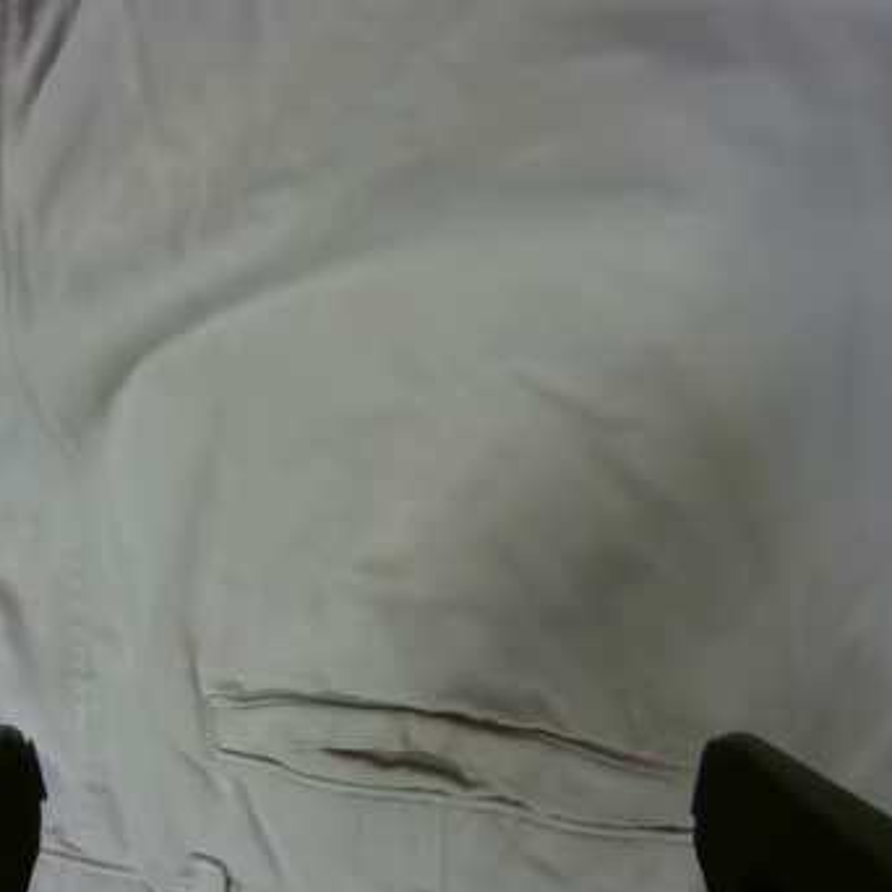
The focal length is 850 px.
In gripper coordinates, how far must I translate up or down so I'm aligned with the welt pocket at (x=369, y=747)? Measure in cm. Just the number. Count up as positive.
-12.3
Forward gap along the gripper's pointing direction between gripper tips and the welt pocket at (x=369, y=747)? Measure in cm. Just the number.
13.7
